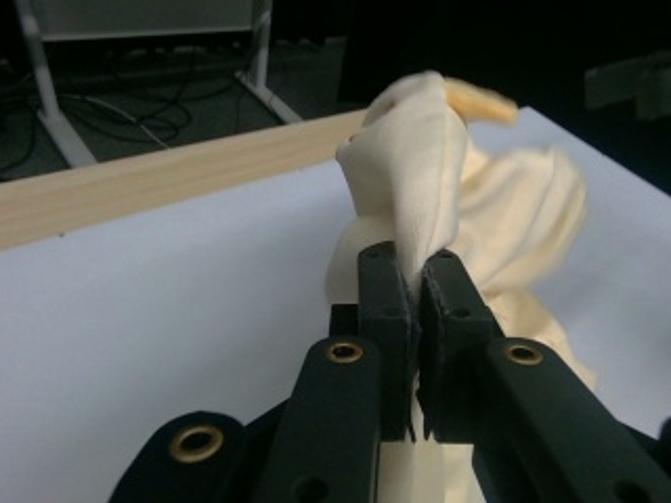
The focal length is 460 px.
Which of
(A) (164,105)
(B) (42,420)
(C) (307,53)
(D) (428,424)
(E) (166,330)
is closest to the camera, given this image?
(D) (428,424)

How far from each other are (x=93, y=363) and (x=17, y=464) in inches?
2.22

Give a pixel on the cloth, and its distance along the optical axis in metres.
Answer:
[441, 158], 0.123 metres

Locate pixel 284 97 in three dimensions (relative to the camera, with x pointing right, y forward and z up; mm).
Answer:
(-208, 1896, 636)

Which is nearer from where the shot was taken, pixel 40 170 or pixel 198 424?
pixel 198 424

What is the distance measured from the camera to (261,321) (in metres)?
0.302

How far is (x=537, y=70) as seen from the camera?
1091 millimetres

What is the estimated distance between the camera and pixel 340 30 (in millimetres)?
2408

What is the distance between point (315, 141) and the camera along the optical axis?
505 millimetres

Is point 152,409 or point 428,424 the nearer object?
point 428,424

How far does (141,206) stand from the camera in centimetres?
38.3

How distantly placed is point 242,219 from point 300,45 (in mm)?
2179

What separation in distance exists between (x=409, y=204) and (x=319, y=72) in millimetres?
2164

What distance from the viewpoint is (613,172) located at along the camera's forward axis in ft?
1.775

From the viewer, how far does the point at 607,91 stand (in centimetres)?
29.5

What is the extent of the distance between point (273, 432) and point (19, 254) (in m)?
0.307

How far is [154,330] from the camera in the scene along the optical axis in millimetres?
283

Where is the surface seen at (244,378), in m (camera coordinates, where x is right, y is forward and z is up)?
(-0.053, 0.272, -0.075)
